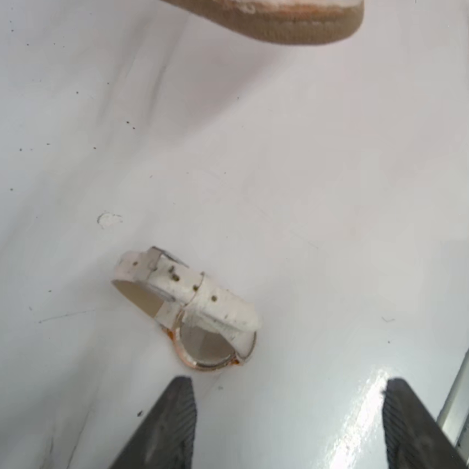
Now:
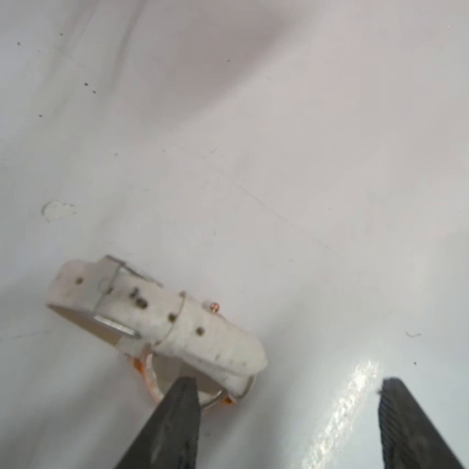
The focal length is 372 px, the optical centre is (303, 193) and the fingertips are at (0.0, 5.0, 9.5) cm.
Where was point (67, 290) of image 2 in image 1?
[128, 269]
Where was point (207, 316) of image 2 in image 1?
[219, 289]
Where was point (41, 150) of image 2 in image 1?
[96, 174]
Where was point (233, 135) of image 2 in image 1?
[241, 156]
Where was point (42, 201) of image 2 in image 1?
[98, 213]
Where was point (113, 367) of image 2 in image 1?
[153, 333]
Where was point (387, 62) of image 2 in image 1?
[373, 90]
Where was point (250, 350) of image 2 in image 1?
[248, 313]
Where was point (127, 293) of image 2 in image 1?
[166, 270]
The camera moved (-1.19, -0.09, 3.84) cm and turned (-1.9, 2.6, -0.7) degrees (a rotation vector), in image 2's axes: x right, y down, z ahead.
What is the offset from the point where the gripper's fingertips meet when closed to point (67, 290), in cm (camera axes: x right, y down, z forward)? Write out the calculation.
Same point in image 1: (128, 269)
Lens distortion: small
Corrected for the turn = (128, 269) rotated by (1.9, -2.6, 0.7) degrees = (107, 256)
Parallax in x = 107 - 67 = 40 px
Pixels from centre = 107 - 303 = -196 px
Depth = (focal length · move right - pixels from centre · move ahead) / parallax = (372 · (-1.19) - (-196) · 3.84) / 40 = (-442.68 - (-752.64)) / 40 = 309.96 / 40 = 7.7 cm
Right of the camera = (x - centre x) · depth / focal length = (67 - 303) · 7.7 / 372 = -4.9 cm
Down from the camera = (y - centre y) · depth / focal length = (290 - 193) · 7.7 / 372 = 2.0 cm
Offset = (right, down, depth) - fingertips = (-4.9, 2.0, 7.7) - (0.0, 5.0, 9.5) = (-4.9, -3.0, -1.8) cm
Would the fingertips close on that exact spot? no
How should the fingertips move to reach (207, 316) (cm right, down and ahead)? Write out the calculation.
Same point in image 1: (219, 289)
Lens distortion: small
Corrected for the turn = (219, 289) rotated by (1.9, -2.6, 0.7) degrees = (201, 276)
Parallax in y = 276 - 316 = -40 px
Pixels from centre = 276 - 193 = 83 px
Depth = (focal length · move down - pixels from centre · move ahead) / parallax = (372 · (-0.09) - 83 · 3.84) / (-40) = (-33.48 - 318.72) / (-40) = -352.2 / (-40) = 8.8 cm
Right of the camera ≈ -2.3 cm
Down from the camera ≈ 2.7 cm
Offset = (right, down, depth) - fingertips = (-2.3, 2.7, 8.8) - (0.0, 5.0, 9.5) = (-2.3, -2.3, -0.7) cm
Would the fingertips close on that exact spot? no
